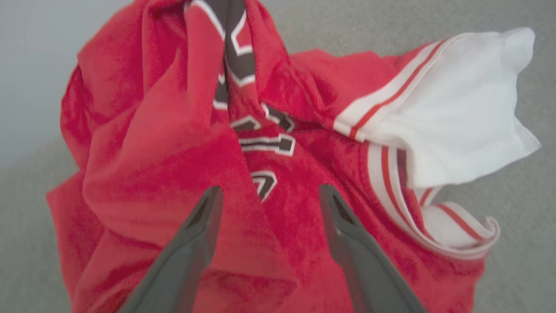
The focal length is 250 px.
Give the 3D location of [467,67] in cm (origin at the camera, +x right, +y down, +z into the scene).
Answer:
(12.6, -5.9, 16.3)

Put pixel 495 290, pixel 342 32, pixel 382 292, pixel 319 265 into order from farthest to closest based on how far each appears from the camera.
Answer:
pixel 342 32, pixel 495 290, pixel 319 265, pixel 382 292

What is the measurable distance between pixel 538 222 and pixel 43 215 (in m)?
0.344

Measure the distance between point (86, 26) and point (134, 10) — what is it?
20.8 centimetres

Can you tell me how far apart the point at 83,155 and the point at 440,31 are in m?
0.306

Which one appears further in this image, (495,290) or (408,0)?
(408,0)

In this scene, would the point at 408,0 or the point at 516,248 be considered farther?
the point at 408,0

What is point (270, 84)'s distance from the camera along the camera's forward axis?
14.8cm

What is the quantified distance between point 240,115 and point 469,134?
149 millimetres

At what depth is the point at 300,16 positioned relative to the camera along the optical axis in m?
0.221

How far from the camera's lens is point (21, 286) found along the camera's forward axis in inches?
4.79

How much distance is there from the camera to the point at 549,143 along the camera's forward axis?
204 mm

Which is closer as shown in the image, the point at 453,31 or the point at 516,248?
the point at 516,248

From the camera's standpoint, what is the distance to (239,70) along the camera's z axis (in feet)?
0.419

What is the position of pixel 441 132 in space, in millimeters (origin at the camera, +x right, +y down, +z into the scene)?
(101, -15, 151)

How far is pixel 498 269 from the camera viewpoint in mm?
161

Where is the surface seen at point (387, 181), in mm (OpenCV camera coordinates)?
(60, 14, 133)

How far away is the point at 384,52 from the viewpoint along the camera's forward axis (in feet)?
0.691

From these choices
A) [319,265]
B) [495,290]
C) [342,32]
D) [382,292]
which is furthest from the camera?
[342,32]

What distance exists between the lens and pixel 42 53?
26.3 cm

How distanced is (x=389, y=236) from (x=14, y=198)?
0.225 metres

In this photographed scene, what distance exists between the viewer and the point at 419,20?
23.2 cm

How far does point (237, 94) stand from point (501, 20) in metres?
0.300
